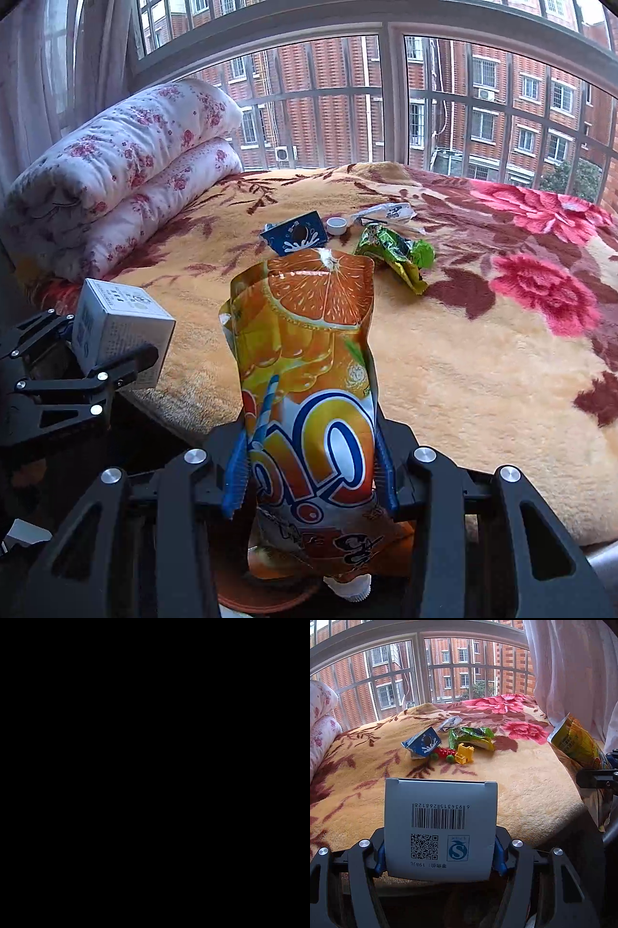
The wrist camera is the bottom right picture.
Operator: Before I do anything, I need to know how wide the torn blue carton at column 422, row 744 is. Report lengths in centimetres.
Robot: 5.7
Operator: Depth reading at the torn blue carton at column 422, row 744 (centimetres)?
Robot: 33.6
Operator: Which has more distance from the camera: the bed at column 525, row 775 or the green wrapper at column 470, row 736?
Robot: green wrapper
